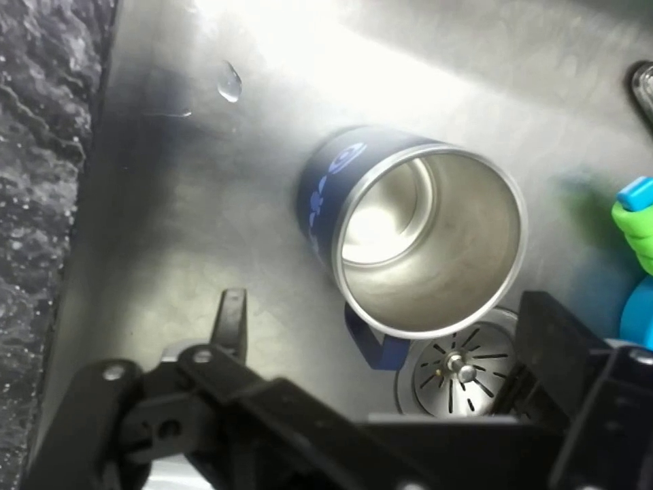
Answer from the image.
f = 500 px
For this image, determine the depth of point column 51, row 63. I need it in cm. 13.5 cm
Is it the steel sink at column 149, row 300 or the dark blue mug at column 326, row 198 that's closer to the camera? The dark blue mug
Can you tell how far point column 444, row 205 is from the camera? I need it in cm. 28.8 cm
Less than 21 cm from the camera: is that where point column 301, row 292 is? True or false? False
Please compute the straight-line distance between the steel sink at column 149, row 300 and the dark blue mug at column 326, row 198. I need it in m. 0.137 m
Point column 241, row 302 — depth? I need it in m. 0.144 m
